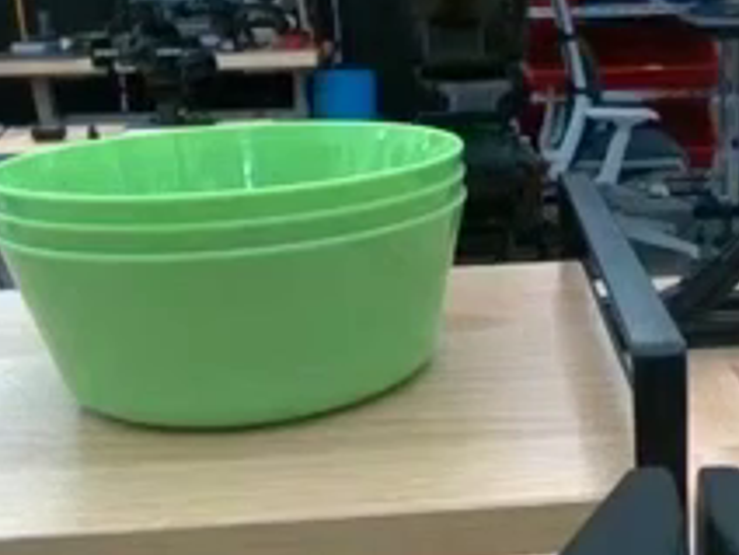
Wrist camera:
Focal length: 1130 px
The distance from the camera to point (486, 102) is 28.8 inches.
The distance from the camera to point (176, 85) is 145.7 inches.
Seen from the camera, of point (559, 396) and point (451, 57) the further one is point (451, 57).
